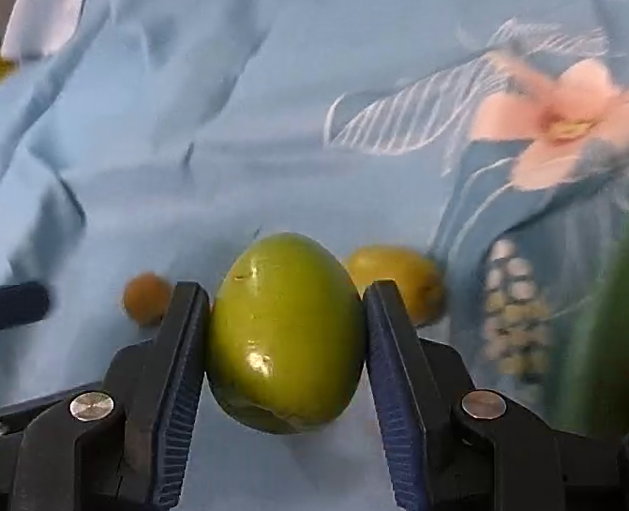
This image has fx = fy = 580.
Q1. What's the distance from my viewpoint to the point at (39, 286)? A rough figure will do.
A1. About 227 millimetres from the camera.

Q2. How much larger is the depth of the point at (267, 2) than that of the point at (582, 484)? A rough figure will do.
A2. My estimate is 384 millimetres.

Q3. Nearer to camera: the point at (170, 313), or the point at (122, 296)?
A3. The point at (170, 313), it seems.

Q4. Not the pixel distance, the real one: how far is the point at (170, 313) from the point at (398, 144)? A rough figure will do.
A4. ~195 millimetres

